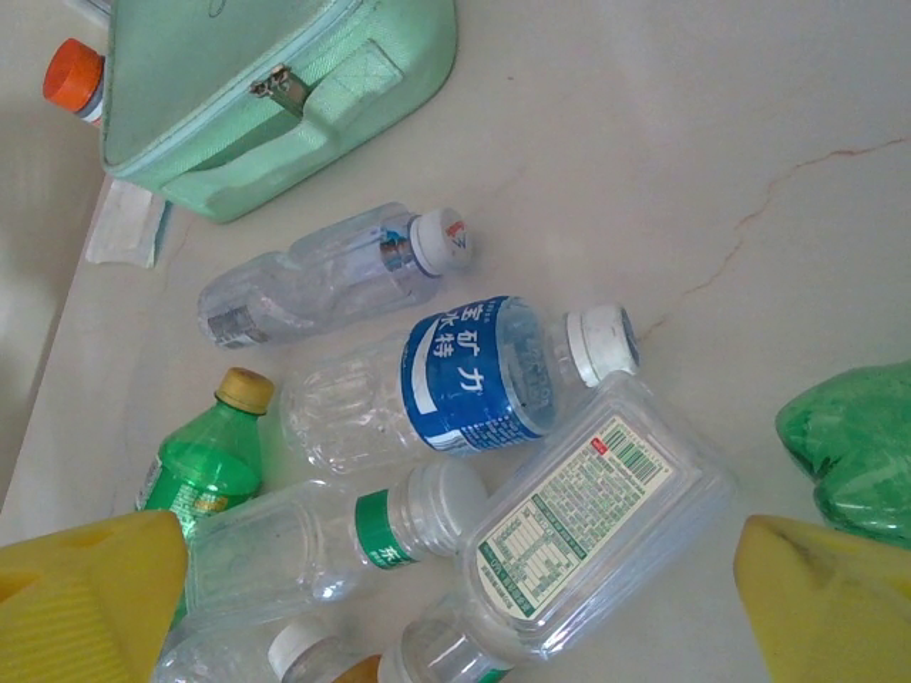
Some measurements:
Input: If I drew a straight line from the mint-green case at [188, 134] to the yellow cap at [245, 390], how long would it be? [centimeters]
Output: 16 centimeters
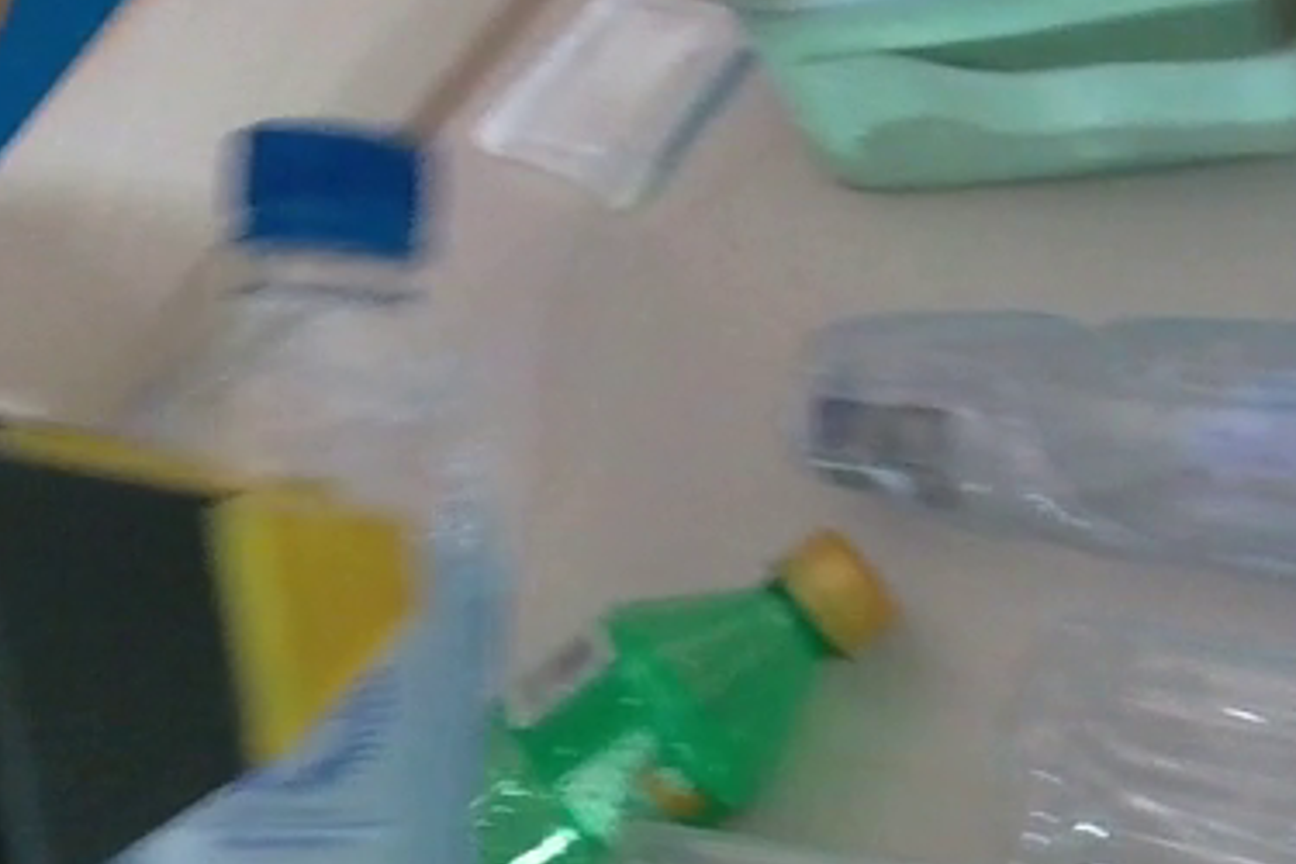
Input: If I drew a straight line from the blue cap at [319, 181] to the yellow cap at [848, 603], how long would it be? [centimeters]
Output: 18 centimeters
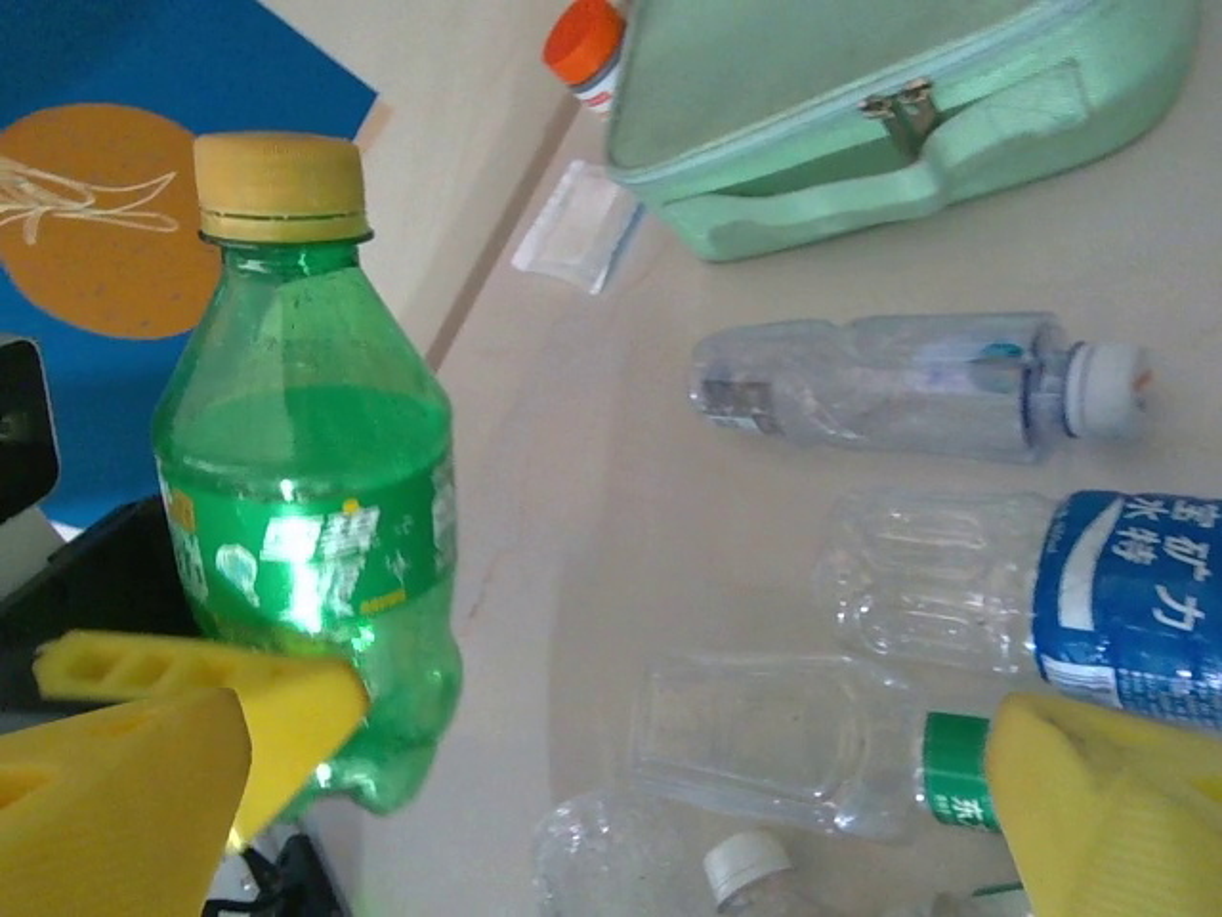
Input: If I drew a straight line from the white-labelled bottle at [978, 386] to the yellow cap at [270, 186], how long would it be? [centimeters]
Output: 23 centimeters
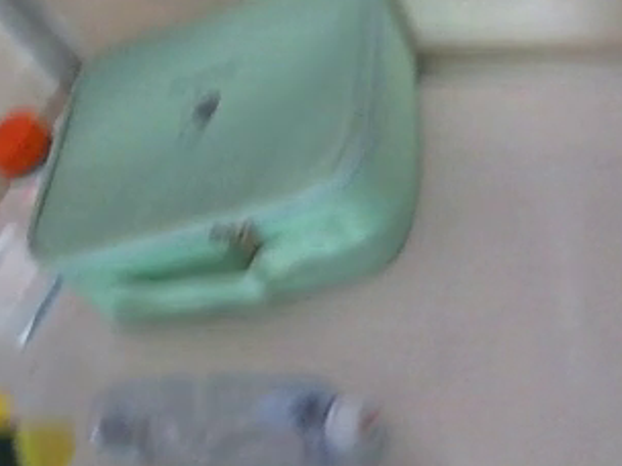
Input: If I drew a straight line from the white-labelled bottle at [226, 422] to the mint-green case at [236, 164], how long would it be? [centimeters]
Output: 16 centimeters
